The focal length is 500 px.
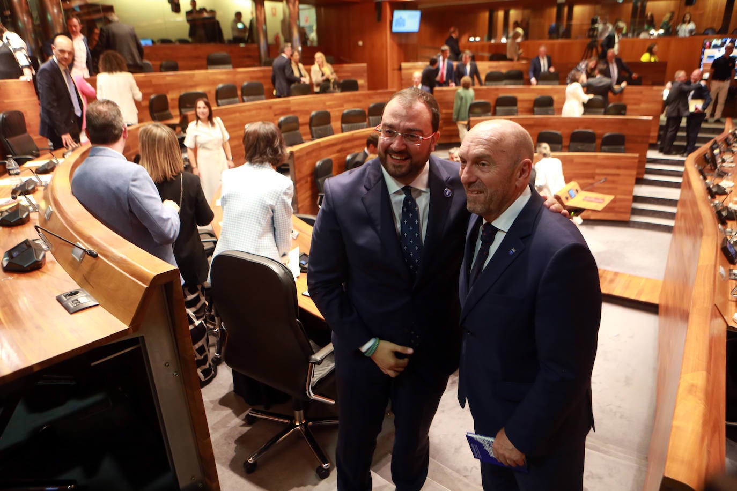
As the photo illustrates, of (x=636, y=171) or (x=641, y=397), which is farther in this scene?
(x=636, y=171)

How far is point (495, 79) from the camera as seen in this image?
35.6ft

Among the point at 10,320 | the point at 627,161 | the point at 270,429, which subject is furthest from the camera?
the point at 627,161

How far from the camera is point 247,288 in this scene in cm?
203

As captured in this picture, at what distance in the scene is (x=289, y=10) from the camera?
1041 centimetres

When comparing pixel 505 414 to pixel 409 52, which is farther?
pixel 409 52

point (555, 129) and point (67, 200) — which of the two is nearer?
point (67, 200)

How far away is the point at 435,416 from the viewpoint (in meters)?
2.77

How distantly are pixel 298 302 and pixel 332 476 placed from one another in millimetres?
807

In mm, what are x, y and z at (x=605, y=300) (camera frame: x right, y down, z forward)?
(2143, 501, 4480)

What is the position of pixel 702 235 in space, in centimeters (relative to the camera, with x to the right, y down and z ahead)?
(178, -6, 265)

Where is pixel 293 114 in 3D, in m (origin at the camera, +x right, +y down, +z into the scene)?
(-1.15, -2.01, 7.60)

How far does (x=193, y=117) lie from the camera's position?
679 cm

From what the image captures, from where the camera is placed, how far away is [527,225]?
1322 mm

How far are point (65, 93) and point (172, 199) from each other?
242cm

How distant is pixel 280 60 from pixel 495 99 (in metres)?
4.14

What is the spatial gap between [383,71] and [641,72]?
5.98 metres

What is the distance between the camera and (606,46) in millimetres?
10156

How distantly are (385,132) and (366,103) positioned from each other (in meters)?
7.92

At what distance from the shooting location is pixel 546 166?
550 centimetres

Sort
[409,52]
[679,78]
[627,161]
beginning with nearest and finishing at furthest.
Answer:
1. [627,161]
2. [679,78]
3. [409,52]

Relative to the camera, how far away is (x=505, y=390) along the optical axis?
1.41 metres

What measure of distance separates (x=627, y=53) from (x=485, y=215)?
13.2m
